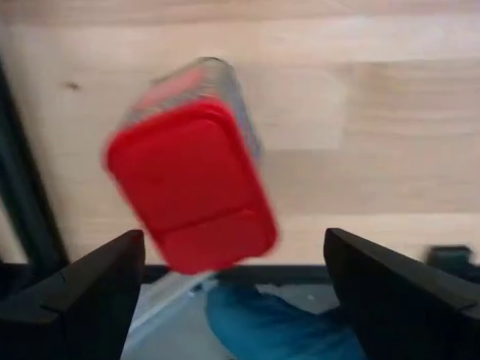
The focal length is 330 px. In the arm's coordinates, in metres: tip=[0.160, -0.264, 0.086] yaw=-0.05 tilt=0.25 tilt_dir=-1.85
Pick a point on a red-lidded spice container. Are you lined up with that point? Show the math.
Red-lidded spice container: pixel (191, 183)
Going straight down, the gripper lands at: (230, 218)
Gap right in the picture ≈ -0.014 m
Gap up in the picture ≈ 0.015 m
Picture right, in the arm's axes = (cos(yaw), sin(yaw)) = (cos(-0.05), sin(-0.05)) = (0.999, -0.050)
Picture up, in the arm's axes = (-sin(yaw), cos(yaw)) = (0.050, 0.999)
Move = gap right × picture right + gap up × picture up = -0.014 × (0.999, -0.050) + 0.015 × (0.050, 0.999) = (-0.013, 0.016) m
Goal = tip + move = (0.160, -0.264) + (-0.013, 0.016) = (0.147, -0.248) m
Distance to move = √((-0.013)² + 0.016²) = 0.021 m
Lined up (within 0.02 m)? 0.021 ≥ 0.02, so no
